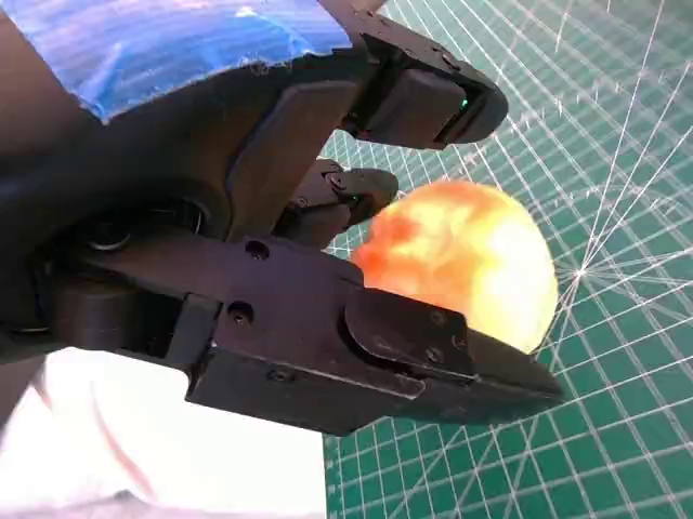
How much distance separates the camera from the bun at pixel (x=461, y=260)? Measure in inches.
4.9in.
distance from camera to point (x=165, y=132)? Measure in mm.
56mm.
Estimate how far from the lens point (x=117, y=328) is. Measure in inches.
2.5in.
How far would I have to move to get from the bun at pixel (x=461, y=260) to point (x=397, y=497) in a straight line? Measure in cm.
9.1cm.
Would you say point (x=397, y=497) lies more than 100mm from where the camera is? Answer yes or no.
Yes.
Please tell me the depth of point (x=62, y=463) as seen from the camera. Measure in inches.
15.4in.
